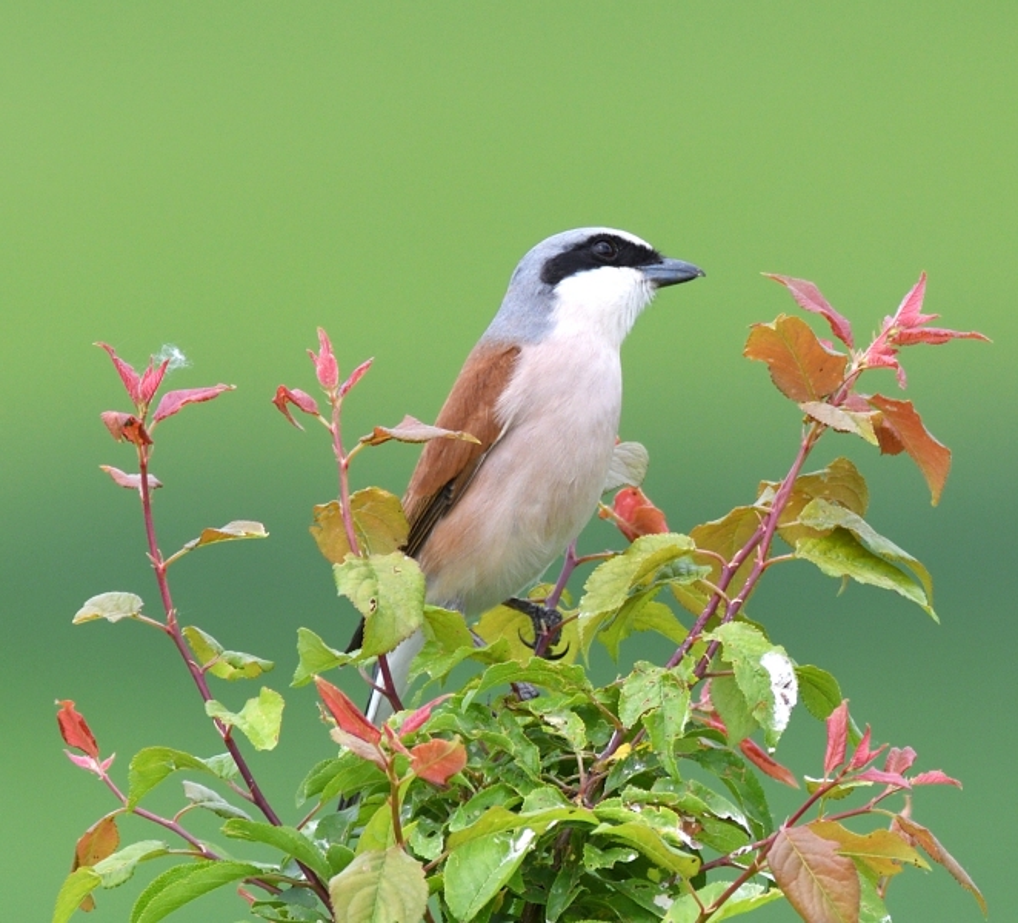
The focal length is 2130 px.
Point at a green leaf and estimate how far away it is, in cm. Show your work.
Position in the image: (860, 565)
Edge pixels: (800, 539), (938, 619)
Size in the image = sqrt((938 - 800)^2 + (619 - 539)^2) = 160 px
True size: about 3.8 cm
Depth = focal length * true size / size in the image = 2130 * 3.8 / 160 = 50.6 cm
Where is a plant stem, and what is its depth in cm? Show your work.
Position in the image: (199, 673)
Edge pixels: (139, 446), (328, 903)
Size in the image = sqrt((328 - 139)^2 + (903 - 446)^2) = 495 px
True size: about 11.7 cm
Depth = focal length * true size / size in the image = 2130 * 11.7 / 495 = 50.3 cm
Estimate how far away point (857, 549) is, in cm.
51.2
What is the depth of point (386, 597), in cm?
49.3
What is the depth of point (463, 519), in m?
0.737
